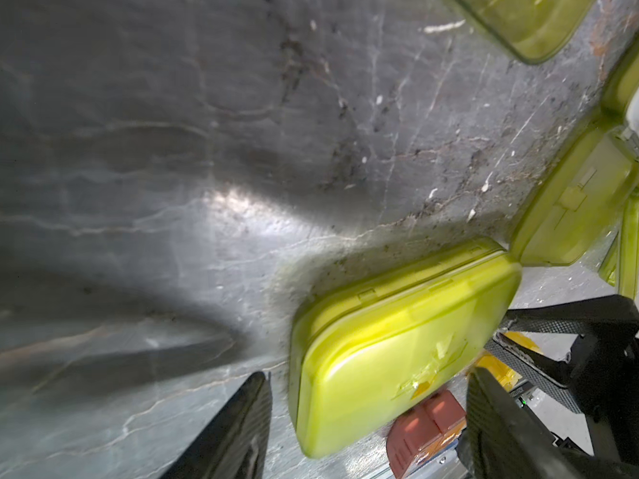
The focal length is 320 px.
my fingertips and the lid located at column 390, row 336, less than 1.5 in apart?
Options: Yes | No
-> Yes
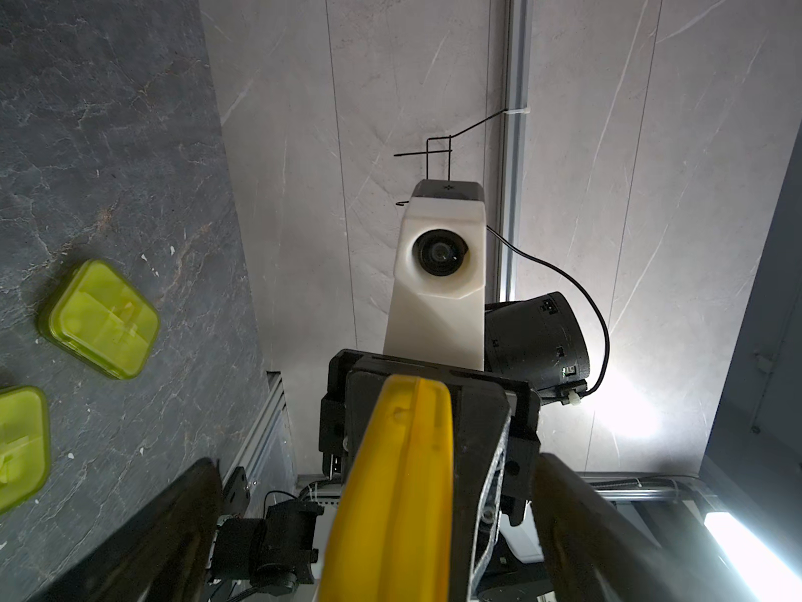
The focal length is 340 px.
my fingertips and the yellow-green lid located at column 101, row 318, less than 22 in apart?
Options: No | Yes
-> Yes
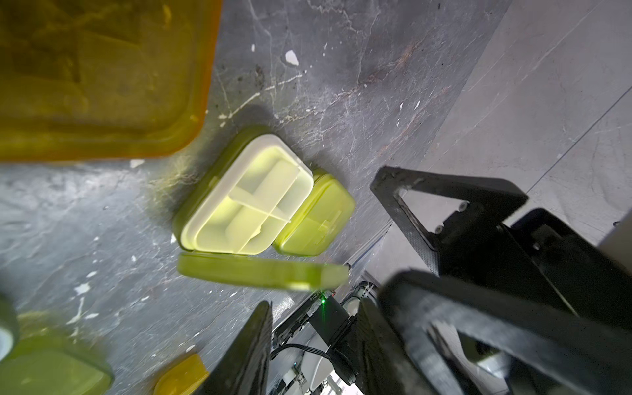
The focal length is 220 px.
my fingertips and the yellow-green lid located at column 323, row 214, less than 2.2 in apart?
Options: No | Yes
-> No
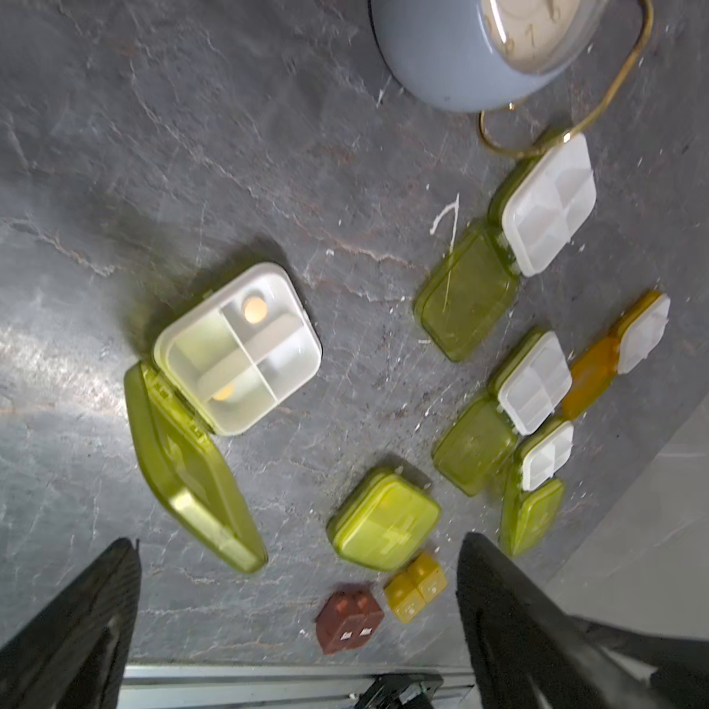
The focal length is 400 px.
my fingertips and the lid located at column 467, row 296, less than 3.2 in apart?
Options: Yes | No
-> No
